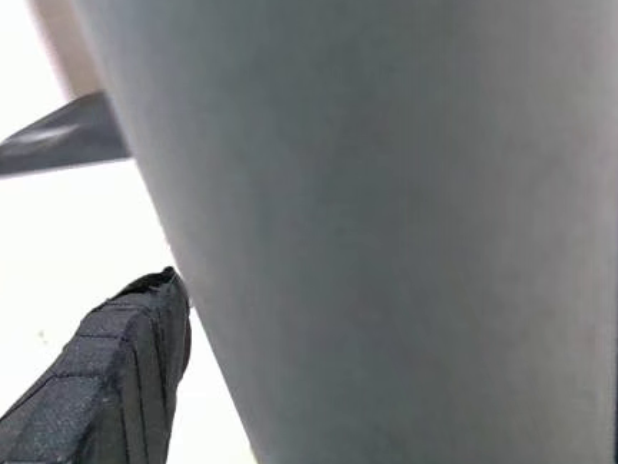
Question: Looking at this photo, what's the depth of the spot at column 185, row 344? No need to be exact.
Answer: 4 inches

Question: Looking at this photo, what's the depth of the spot at column 156, row 373? No need to be exact.
Answer: 3 inches

Question: The spot at column 421, row 126 closer than the spot at column 86, row 397?
Answer: yes

Question: How far would I have to move to get from the spot at column 86, row 397 to the spot at column 376, row 26 in a straight line? No need to be exact.
Answer: 2 inches

Question: Not the pixel distance, the real one: how far is the spot at column 406, row 174 from the spot at column 156, row 373? No need to be exact.
Answer: 2 inches

Question: From the spot at column 185, row 344, how far is the spot at column 421, row 126? No need to be exact.
Answer: 3 inches

